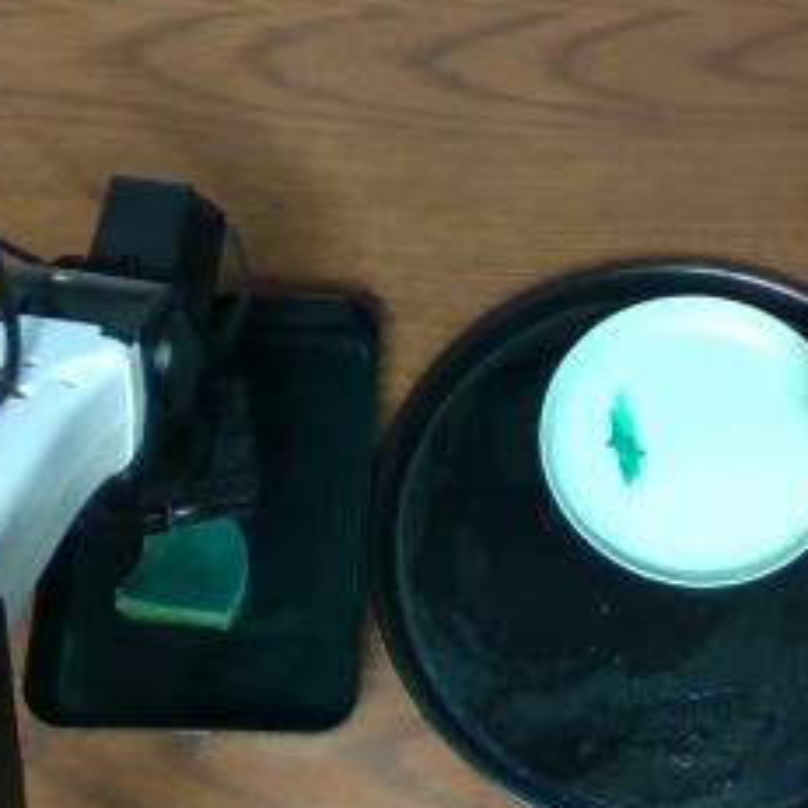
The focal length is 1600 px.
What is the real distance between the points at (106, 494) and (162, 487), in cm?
4.1
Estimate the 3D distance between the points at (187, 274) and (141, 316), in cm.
10.9
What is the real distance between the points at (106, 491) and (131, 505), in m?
0.015
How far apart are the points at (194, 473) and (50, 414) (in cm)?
23.5
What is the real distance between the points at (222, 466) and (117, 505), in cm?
5.6
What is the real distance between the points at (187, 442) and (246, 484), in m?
0.059
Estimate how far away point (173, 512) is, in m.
0.812
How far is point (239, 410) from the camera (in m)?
0.826
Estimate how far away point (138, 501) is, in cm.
80.2
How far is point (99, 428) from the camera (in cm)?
60.5
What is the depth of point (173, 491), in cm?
79.9
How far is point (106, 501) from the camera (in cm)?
81.1
